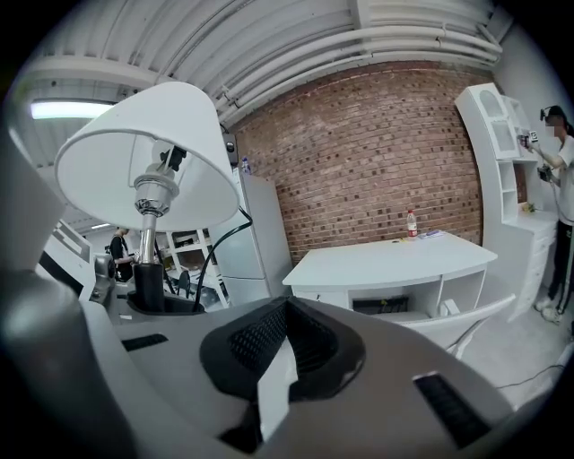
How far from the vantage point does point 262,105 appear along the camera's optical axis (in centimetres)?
129.0

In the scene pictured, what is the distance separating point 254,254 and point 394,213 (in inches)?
47.81

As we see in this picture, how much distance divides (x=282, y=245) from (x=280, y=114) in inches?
56.42

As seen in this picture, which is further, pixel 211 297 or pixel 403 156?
pixel 211 297

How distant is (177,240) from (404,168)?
277.5cm

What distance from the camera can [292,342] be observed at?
0.088 meters

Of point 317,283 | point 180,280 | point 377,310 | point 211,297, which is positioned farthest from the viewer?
point 211,297

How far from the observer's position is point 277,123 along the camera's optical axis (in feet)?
4.164

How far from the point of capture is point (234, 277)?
1.081 metres

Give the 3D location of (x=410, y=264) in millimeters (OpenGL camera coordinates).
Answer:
(631, -186, -548)

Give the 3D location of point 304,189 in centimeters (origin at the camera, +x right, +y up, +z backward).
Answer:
(16.1, 38.7, -130.1)

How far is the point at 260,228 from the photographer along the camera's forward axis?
1.035 metres

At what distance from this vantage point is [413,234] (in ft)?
2.499

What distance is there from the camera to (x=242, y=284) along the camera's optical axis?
1.058m

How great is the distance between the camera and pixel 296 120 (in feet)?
3.891

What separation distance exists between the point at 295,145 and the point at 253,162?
0.537 meters

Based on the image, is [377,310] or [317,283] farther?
[377,310]

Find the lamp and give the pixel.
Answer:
[143,171]
